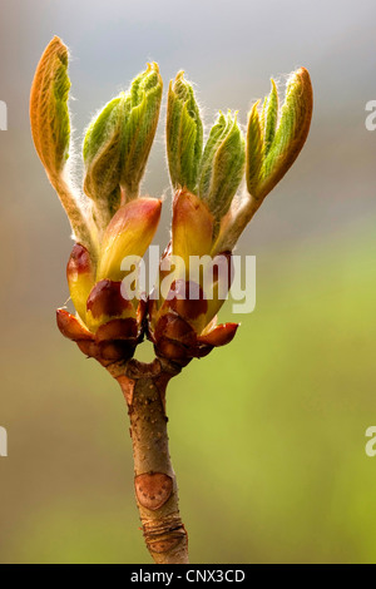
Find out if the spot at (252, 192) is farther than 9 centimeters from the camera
Yes.
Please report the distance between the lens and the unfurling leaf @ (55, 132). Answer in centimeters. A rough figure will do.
23 centimeters.
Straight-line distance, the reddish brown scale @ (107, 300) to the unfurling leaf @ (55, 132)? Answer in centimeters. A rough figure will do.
4 centimeters.
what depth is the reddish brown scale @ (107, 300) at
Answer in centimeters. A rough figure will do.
22 centimeters.
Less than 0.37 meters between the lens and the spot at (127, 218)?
Yes.
